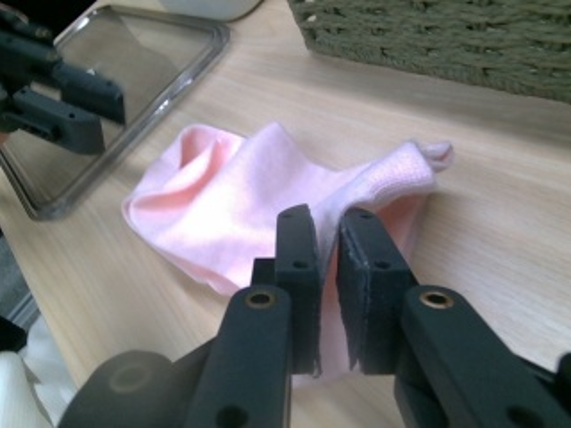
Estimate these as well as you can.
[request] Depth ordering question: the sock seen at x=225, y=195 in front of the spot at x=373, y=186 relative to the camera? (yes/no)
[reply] No
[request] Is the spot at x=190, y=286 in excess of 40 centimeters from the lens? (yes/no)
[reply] No
